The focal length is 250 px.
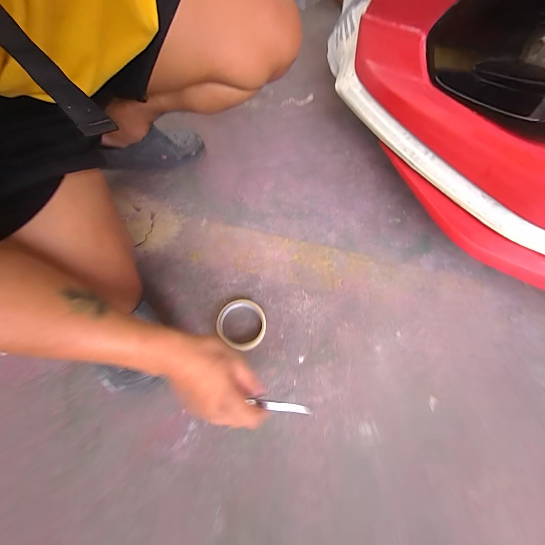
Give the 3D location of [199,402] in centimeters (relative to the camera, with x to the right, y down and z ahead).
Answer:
(-8.7, 15.5, 30.0)

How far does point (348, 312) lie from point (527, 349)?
1.087ft

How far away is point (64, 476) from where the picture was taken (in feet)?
1.214

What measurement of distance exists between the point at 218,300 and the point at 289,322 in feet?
0.483

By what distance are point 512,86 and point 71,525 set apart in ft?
2.736

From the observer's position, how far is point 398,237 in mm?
585

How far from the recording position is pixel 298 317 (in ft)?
1.604

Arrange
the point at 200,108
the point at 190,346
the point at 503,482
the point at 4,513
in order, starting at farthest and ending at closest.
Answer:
the point at 200,108, the point at 503,482, the point at 4,513, the point at 190,346

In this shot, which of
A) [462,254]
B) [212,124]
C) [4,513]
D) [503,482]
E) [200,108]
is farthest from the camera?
[212,124]

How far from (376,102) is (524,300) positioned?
498 millimetres

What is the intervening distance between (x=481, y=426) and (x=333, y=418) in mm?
239

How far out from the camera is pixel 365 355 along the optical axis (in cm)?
46.2

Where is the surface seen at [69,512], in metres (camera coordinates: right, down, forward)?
(-0.283, 0.334, 0.351)

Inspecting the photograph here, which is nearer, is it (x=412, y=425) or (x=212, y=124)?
(x=412, y=425)

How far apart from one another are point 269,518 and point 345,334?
0.295m

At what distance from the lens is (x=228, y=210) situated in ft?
2.001

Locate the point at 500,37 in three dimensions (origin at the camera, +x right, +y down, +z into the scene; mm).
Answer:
(304, -313, 336)

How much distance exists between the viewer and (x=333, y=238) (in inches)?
22.80

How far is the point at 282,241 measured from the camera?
1.872 feet

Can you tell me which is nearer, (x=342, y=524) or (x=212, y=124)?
(x=342, y=524)

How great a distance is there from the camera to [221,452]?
0.389 metres

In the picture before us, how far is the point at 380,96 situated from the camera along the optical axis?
1.551 feet

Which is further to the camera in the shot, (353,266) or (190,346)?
(353,266)
